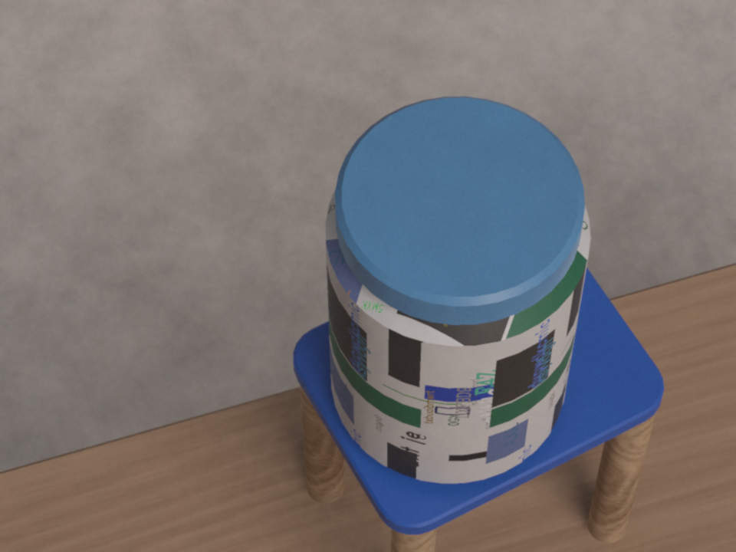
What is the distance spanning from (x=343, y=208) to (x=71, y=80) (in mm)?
1099

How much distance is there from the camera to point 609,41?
170.0cm

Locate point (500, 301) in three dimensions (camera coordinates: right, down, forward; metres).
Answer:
(0.038, 0.007, 0.602)

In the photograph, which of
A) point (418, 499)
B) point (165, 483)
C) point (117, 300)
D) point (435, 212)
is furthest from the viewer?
point (117, 300)

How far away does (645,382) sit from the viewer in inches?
28.47

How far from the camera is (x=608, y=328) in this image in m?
0.734

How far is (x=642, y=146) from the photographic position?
1647 mm

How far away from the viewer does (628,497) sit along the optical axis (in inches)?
30.77

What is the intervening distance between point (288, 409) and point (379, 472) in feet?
0.477

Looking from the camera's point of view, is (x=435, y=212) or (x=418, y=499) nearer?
(x=435, y=212)

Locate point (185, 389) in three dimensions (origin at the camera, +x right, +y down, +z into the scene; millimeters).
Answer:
(-135, 84, 1537)

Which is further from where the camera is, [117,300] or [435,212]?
[117,300]

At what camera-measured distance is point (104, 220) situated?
1613 mm

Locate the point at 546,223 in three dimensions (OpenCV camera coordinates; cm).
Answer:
(5.3, -1.5, 61.3)

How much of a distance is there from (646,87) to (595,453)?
2.889 feet

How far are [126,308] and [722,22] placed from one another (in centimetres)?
54.7

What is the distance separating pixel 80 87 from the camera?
5.505 ft

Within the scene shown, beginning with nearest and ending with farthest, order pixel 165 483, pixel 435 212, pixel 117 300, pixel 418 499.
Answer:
pixel 435 212 < pixel 418 499 < pixel 165 483 < pixel 117 300

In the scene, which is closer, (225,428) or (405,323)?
(405,323)

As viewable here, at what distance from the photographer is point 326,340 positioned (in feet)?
2.402

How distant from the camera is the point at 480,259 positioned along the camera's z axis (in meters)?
0.607

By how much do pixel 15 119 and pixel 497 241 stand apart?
110.6cm

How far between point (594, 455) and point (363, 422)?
17.7 cm
